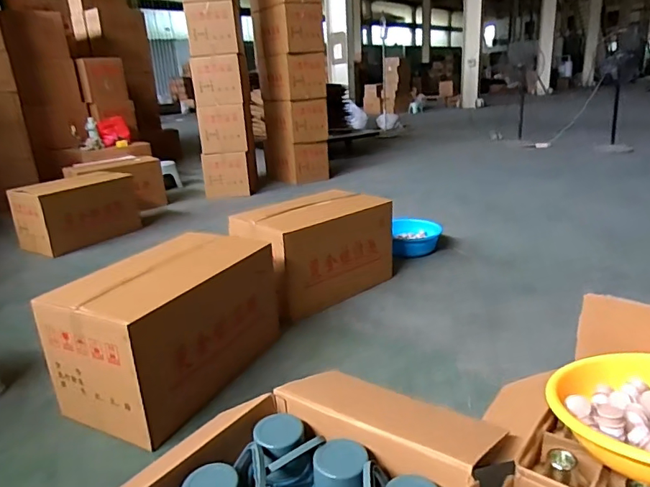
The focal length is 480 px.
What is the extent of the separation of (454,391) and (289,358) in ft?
1.932

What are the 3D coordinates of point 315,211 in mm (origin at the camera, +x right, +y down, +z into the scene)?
(-43, -140, 2099)

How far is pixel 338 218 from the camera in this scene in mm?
2069

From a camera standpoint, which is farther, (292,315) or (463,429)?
(292,315)

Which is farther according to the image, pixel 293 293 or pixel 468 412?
pixel 293 293

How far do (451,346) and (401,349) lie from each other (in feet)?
0.592

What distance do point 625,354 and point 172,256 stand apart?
126.4 cm

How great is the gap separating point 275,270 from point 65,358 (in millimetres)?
748

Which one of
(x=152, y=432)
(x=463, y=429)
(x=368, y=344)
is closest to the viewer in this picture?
(x=463, y=429)

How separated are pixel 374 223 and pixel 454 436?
1.414 meters

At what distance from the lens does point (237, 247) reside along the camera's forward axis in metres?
1.681

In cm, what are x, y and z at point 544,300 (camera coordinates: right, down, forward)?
(86.4, 22.5, 188.4)

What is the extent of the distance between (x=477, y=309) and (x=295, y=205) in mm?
913

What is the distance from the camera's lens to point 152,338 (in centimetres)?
131.7

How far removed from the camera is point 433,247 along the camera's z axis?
2.592 m

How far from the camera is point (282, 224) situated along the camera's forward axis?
6.600 ft

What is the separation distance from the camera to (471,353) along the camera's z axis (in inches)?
67.00

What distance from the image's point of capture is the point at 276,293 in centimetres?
182.9

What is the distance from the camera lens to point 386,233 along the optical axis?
224.6 cm

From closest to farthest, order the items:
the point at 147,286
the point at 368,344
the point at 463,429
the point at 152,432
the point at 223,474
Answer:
the point at 223,474
the point at 463,429
the point at 152,432
the point at 147,286
the point at 368,344

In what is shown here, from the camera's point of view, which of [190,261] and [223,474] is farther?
[190,261]

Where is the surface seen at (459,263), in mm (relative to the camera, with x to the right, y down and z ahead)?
(663, 101, 2369)

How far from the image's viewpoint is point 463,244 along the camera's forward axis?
104.32 inches
